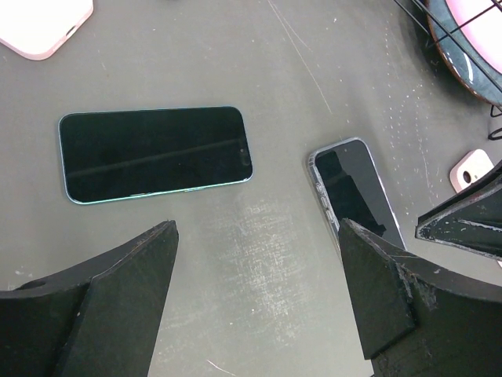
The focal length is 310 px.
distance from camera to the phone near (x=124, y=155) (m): 0.238
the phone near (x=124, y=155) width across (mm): 70
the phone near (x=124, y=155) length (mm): 146
